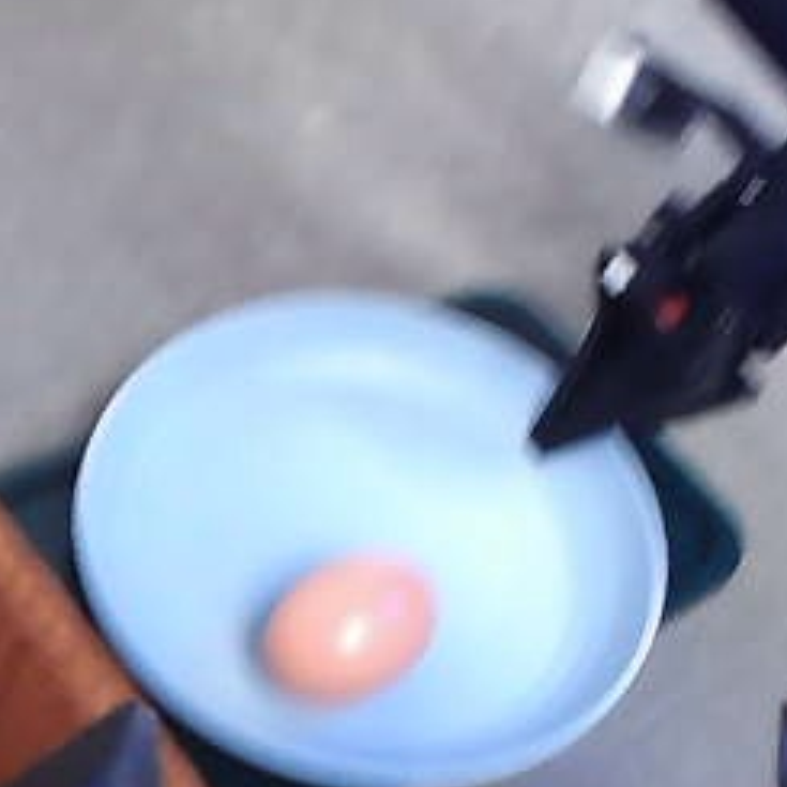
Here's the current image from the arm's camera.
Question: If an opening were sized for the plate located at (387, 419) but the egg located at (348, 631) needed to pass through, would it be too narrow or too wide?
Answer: Too wide

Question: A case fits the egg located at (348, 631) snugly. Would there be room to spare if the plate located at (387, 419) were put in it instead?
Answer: No

